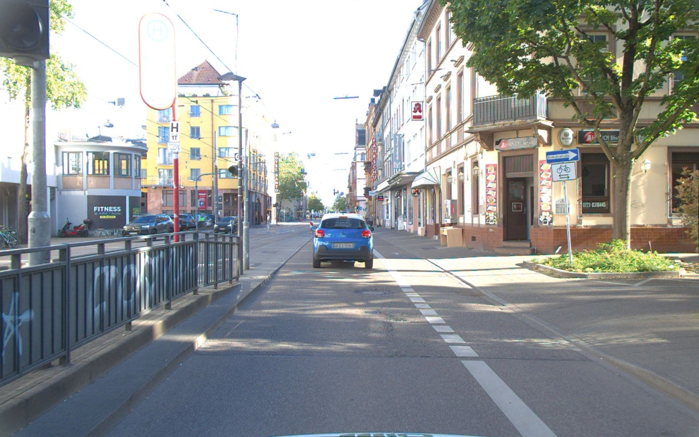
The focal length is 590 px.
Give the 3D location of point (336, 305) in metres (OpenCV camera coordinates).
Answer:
(-0.32, 1.48, 10.07)

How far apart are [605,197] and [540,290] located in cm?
954

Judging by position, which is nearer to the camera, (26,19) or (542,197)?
(26,19)

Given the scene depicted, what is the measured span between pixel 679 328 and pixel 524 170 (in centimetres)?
1337

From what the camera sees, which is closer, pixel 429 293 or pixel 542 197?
pixel 429 293

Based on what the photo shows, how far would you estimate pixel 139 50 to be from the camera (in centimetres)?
861

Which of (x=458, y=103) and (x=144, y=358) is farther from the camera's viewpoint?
(x=458, y=103)

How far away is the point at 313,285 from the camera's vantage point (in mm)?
12927

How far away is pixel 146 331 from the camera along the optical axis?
6.25 metres

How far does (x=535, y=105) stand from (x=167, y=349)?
52.2 ft

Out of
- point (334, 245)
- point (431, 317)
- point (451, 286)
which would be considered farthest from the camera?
point (334, 245)

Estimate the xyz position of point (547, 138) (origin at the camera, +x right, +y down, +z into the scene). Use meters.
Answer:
(6.40, -2.42, 19.60)

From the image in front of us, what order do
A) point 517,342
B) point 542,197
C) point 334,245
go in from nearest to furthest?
point 517,342 → point 334,245 → point 542,197

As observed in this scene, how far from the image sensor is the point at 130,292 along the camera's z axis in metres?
6.15

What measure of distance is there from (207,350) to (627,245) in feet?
42.8

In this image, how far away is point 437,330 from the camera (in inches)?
319

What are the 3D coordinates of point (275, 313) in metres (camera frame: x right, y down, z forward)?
(-1.27, 1.48, 9.28)

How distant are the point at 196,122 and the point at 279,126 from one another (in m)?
57.4

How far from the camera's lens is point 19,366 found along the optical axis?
401 centimetres

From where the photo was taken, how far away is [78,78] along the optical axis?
1310 inches

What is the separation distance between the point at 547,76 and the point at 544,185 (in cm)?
544

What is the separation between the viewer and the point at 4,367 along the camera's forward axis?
388 centimetres

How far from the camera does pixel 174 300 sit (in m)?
7.80
